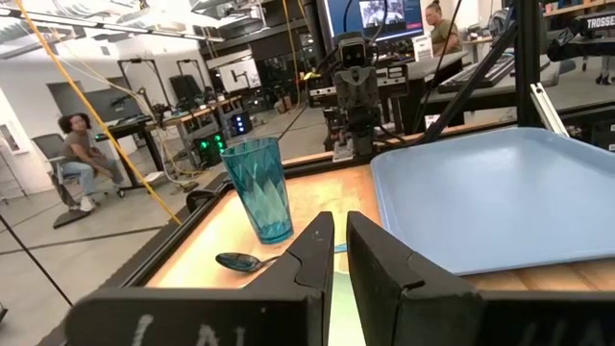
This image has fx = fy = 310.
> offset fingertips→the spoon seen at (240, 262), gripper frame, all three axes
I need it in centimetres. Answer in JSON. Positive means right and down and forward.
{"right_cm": -10.8, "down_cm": 20.7, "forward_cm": 27.1}
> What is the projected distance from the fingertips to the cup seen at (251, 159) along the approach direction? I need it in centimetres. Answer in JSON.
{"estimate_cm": 32.9}
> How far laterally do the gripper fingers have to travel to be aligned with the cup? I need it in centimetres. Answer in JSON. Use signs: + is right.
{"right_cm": -9.5}
